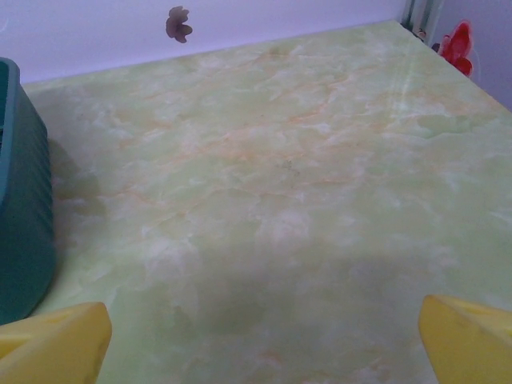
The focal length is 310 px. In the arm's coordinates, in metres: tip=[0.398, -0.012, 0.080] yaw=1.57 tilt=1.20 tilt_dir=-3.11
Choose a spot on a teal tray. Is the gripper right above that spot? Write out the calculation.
Teal tray: pixel (27, 251)
Where the gripper would land: (278, 375)
Offset right in the image ≈ -0.125 m
Offset up in the image ≈ 0.051 m
Image right, in the arm's axes = (cos(yaw), sin(yaw)) = (cos(1.57), sin(1.57)) = (0.001, 1.000)
Image up, in the arm's axes = (-sin(yaw), cos(yaw)) = (-1.000, 0.001)
Move = offset right · image right + offset up · image up = -0.125 · (0.001, 1.000) + 0.051 · (-1.000, 0.001) = (-0.051, -0.125) m
Target = tip + move = (0.398, -0.012) + (-0.051, -0.125) = (0.347, -0.137) m
Length of the move = √((-0.051)² + (-0.125)²) = 0.135 m
Lined up (within 0.02 m)? 0.135 ≥ 0.02, so no
